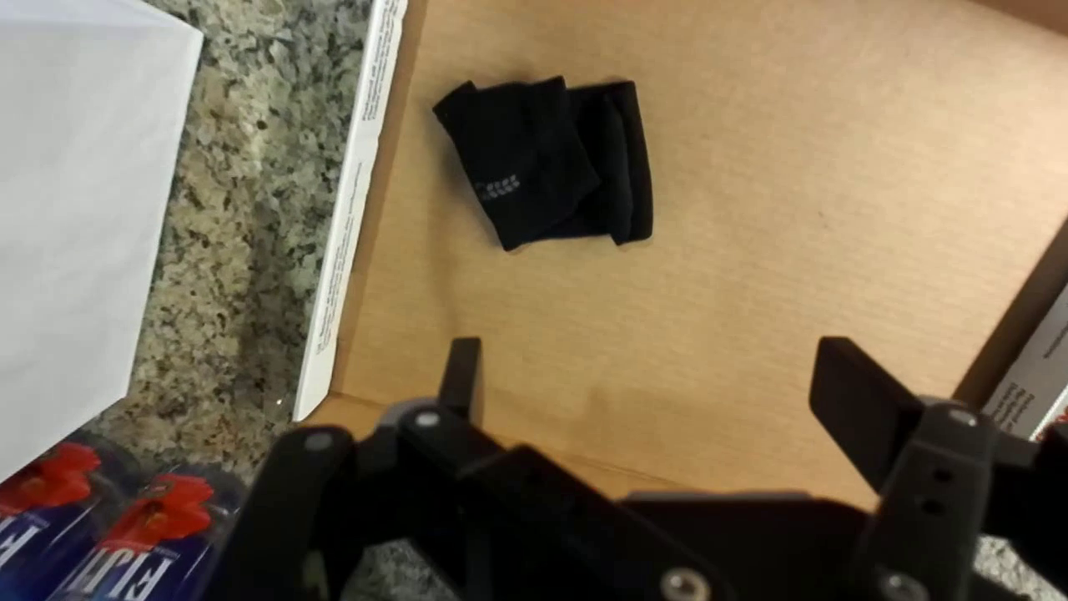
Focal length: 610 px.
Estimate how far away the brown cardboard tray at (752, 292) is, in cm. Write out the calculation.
Physical size ≈ 38.4 cm
Edge pixels: (364, 226), (1037, 259)
Size in the image = √((1037 - 364)² + (259 - 226)²) = 674 px
Distance from the camera = focal length × physical size / size in the image = 610 × 38.4 / 674 = 34.8 cm
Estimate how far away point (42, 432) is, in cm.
32.2
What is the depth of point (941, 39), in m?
0.31
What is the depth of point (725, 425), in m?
0.40
